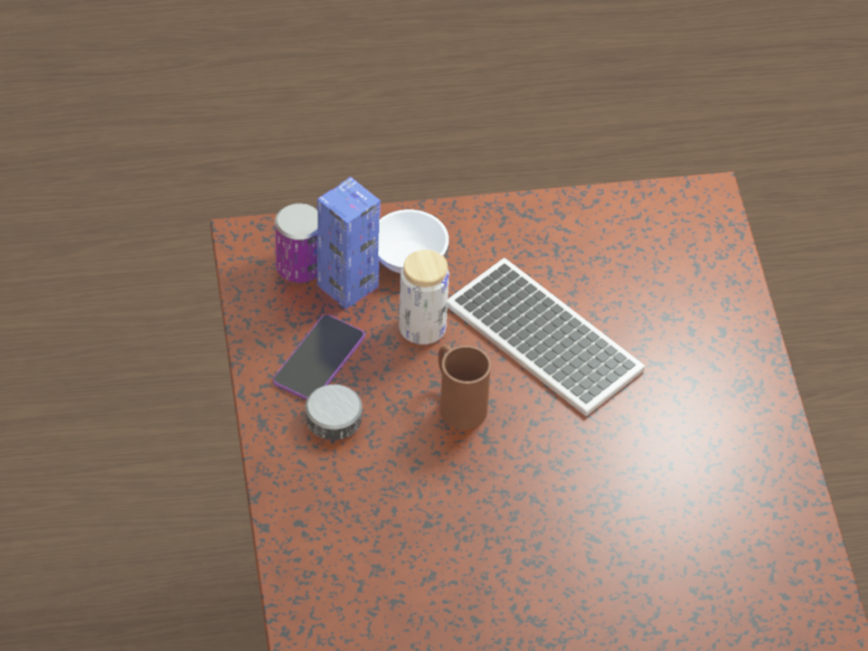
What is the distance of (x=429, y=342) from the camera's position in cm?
438.7

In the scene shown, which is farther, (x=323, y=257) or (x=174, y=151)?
(x=174, y=151)

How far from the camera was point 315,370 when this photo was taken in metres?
4.346

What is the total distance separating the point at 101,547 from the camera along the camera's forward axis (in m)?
5.141

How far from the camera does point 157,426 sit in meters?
5.322

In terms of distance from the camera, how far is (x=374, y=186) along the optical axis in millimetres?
5729

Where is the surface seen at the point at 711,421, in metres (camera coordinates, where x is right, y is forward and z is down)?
(0.418, 4.316, 0.145)

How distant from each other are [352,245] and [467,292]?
220 millimetres

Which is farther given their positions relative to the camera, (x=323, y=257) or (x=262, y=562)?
(x=323, y=257)

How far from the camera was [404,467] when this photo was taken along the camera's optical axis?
4242 millimetres

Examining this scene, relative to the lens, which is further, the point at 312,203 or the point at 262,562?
the point at 312,203

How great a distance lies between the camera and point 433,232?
14.803 feet

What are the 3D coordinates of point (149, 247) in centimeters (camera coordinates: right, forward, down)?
(-55.7, 560.6, -15.3)

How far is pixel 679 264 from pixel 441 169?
4.330 ft

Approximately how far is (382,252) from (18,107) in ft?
5.194

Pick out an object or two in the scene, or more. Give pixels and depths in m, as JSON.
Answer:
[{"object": "can", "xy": [297, 242], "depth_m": 4.391}, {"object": "phone", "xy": [318, 356], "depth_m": 4.363}]

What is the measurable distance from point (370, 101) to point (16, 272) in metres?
0.834

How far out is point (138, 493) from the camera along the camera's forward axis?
522.2 cm
